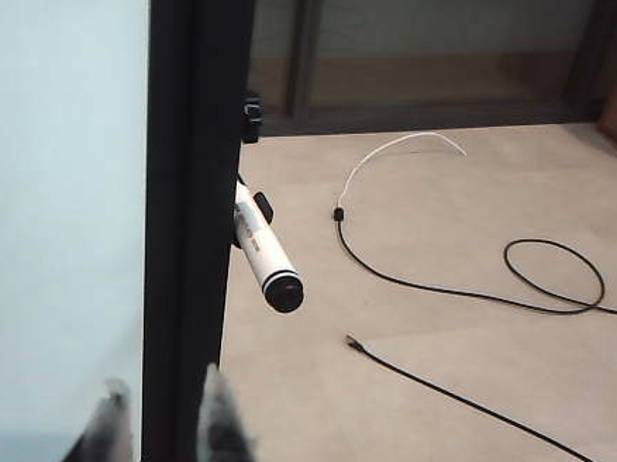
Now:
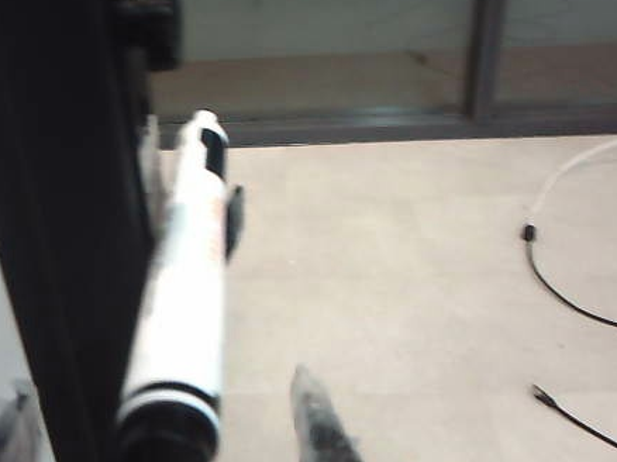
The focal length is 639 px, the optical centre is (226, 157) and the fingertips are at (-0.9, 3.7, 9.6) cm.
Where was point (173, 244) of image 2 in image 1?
[251, 221]
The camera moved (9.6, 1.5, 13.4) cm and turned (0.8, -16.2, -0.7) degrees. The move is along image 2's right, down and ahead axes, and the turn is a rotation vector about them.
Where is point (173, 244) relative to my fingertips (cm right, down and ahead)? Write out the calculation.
Same point in image 1: (251, 221)
Lens distortion: small
Without the rotation = (251, 221) rotated by (-0.8, 16.2, 0.7) degrees = (438, 235)
Disparity in x = 438 - 173 = 265 px
Pixels from centre = 438 - 226 = 212 px
Depth = (focal length * move right - pixels from centre * move ahead) / disparity = (639 * 9.6 - 212 * 13.4) / 265 = (6134.4 - 2840.8) / 265 = 3293.6 / 265 = 12.4 cm
Right of the camera = (x - centre x) * depth / focal length = (173 - 226) * 12.4 / 639 = -1.0 cm
Down from the camera = (y - centre y) * depth / focal length = (244 - 157) * 12.4 / 639 = 1.7 cm
From the fingertips = (right, down, depth) - fingertips = (-1.0, 1.7, 12.4) - (-0.9, 3.7, 9.6) = (-0.1, -2.0, 2.8) cm
Between the fingers? no
